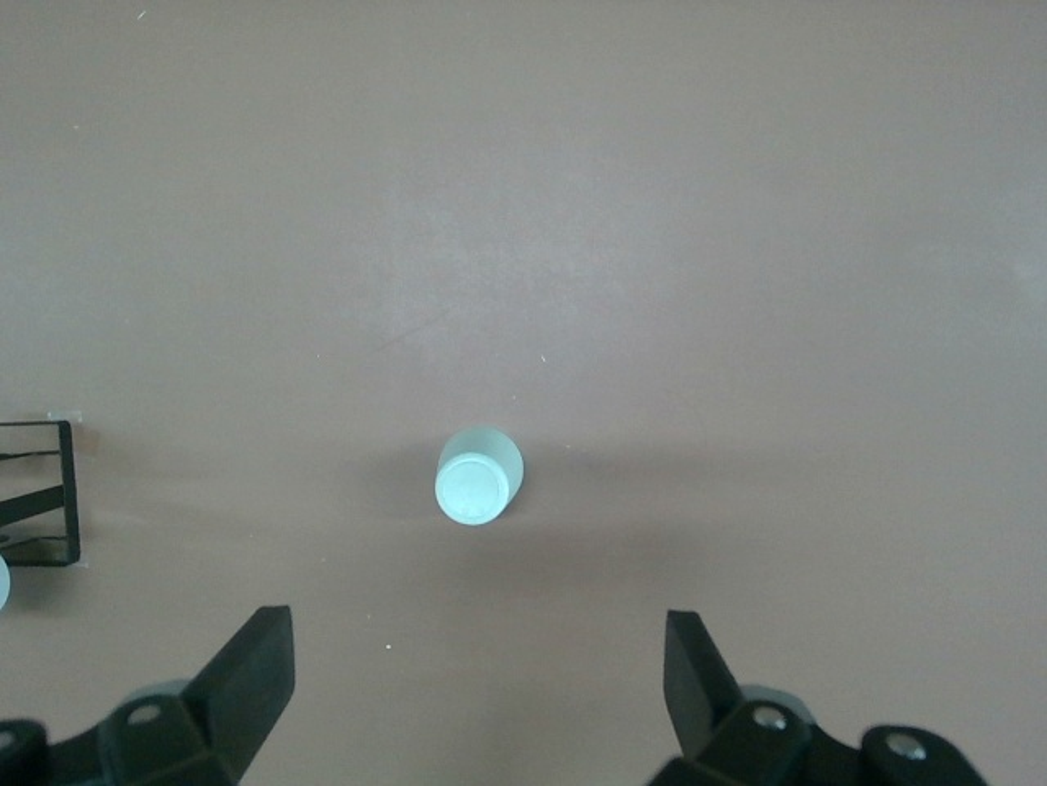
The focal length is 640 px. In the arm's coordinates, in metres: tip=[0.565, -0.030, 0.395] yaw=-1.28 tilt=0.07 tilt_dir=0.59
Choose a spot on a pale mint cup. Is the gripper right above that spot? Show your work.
Pale mint cup: pixel (476, 477)
Where the gripper would land: (520, 440)
Error right in the image ≈ -0.031 m
Error up in the image ≈ -0.018 m
Image right, in the arm's axes = (cos(yaw), sin(yaw)) = (cos(-1.28), sin(-1.28)) = (0.287, -0.958)
Image up, in the arm's axes = (-sin(yaw), cos(yaw)) = (0.958, 0.287)
Move = error right * image right + error up * image up = -0.031 * (0.287, -0.958) + (-0.018) * (0.958, 0.287) = (-0.026, 0.025) m
Target = tip + move = (0.565, -0.030) + (-0.026, 0.025) = (0.539, -0.005) m
Length of the move = sqrt((-0.026)^2 + 0.025^2) = 0.036 m
Lined up (within 0.02 m)? 0.036 >= 0.02, so no
